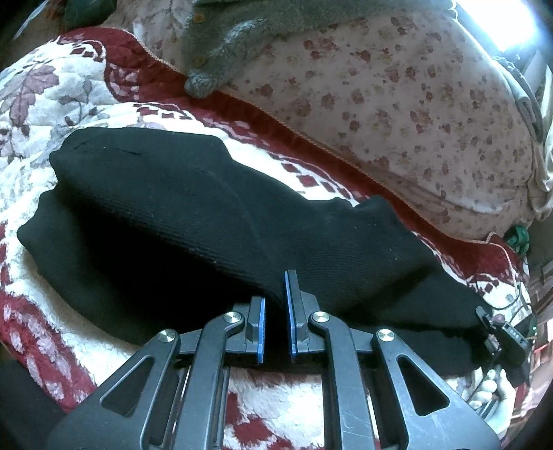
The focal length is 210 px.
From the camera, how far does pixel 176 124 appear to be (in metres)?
0.26

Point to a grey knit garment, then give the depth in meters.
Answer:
(221,48), 0.266 meters

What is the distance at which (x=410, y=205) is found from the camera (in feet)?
1.33

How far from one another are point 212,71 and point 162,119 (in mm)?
137

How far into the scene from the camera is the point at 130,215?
86 millimetres

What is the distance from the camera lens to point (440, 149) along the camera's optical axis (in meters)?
0.35

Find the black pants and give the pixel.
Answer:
(179, 214)

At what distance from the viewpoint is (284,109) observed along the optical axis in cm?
35.0

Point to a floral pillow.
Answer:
(397, 114)

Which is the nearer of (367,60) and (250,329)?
(250,329)

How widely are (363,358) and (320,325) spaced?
23 mm

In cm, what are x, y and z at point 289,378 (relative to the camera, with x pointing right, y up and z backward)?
(1.1, -10.9, -12.5)

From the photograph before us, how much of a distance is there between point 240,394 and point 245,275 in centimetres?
9.2

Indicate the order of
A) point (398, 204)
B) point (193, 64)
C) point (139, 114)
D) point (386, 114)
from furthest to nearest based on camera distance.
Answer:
point (398, 204) → point (386, 114) → point (193, 64) → point (139, 114)

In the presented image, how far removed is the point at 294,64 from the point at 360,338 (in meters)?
0.42

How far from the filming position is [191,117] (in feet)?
0.92

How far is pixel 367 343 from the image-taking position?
69 mm

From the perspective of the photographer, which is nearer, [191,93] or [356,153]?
[191,93]

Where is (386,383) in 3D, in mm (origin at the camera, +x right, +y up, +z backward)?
(36, -51, -48)

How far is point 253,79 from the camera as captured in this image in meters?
0.33
